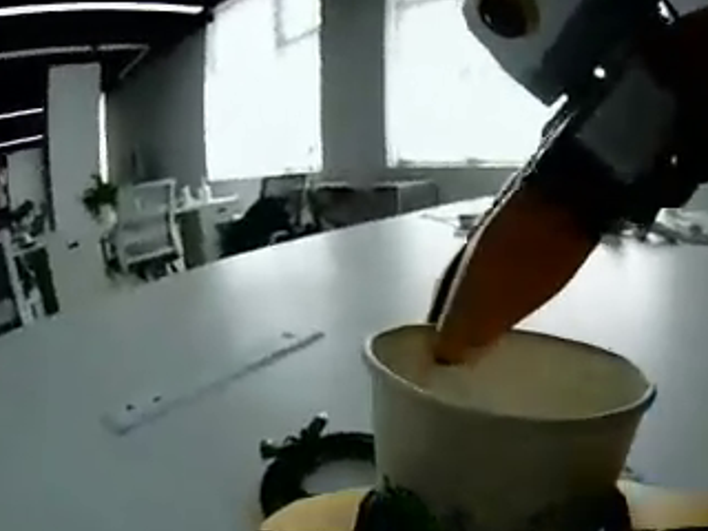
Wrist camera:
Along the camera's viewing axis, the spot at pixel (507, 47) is 0.17m out.
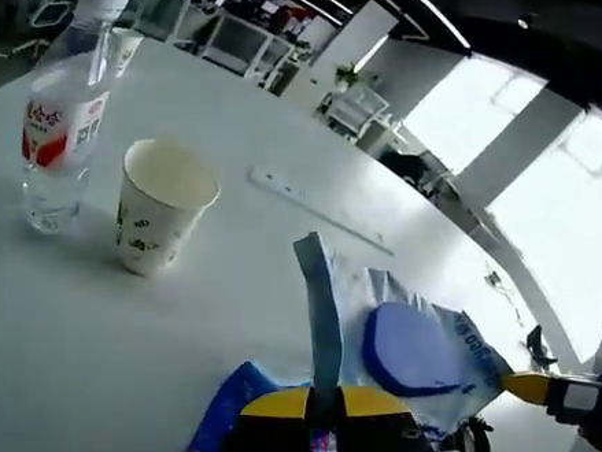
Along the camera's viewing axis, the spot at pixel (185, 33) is 1.71m out.
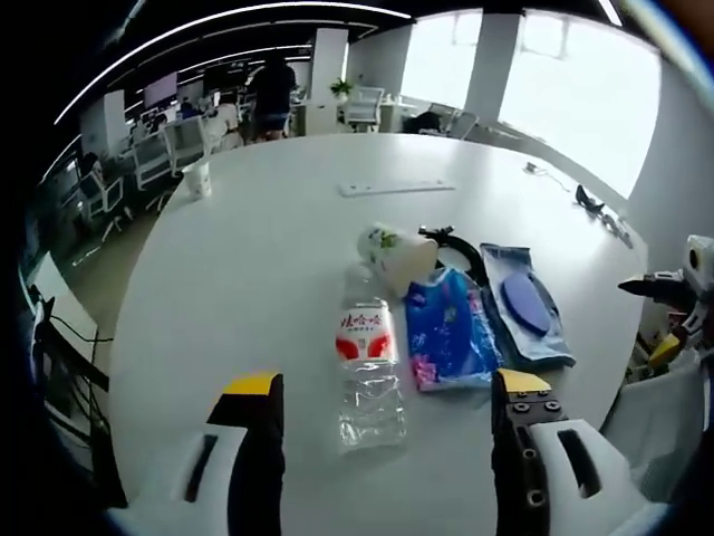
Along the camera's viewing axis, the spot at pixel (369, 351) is 0.17m out.
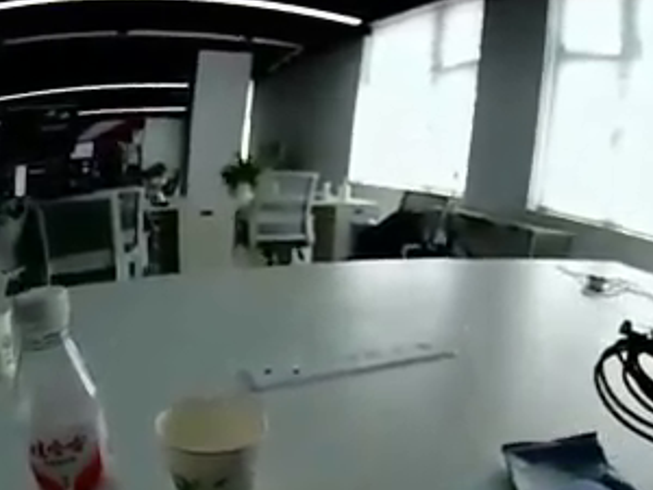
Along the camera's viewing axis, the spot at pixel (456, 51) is 3.53m out.
